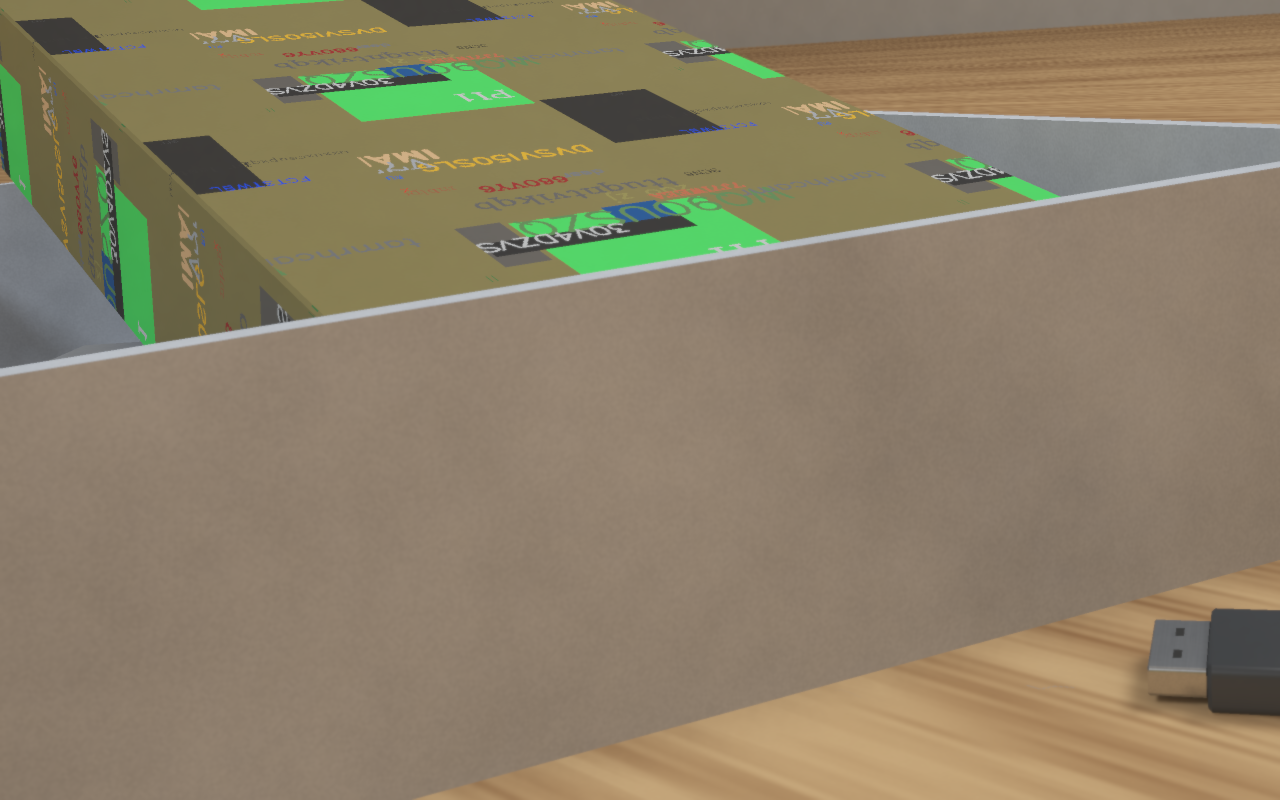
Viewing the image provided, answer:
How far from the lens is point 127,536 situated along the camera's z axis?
23.6 cm

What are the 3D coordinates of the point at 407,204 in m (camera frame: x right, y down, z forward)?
(-0.051, -0.043, 0.370)

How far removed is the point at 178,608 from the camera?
24.0cm

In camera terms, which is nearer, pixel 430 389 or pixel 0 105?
pixel 430 389

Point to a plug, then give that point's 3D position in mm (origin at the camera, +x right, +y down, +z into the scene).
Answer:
(1220, 660), at (90, 40, 262)

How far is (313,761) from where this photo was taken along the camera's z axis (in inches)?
9.94

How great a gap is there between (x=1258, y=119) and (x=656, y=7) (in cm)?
284.4

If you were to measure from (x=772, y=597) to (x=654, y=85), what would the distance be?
0.224 metres

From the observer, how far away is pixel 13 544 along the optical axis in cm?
23.0

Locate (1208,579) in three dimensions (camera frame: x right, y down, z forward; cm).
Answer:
(10.7, 3.4, 31.8)

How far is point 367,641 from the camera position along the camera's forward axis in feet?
0.829

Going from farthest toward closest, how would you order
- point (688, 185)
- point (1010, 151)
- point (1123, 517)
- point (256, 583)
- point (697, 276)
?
point (1010, 151) → point (688, 185) → point (1123, 517) → point (697, 276) → point (256, 583)

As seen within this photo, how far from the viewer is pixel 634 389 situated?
26.3cm

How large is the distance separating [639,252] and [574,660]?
0.365ft

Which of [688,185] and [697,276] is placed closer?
[697,276]

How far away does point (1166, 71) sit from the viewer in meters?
1.674

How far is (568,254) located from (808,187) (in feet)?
0.247

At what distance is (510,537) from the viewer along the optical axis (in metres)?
0.259
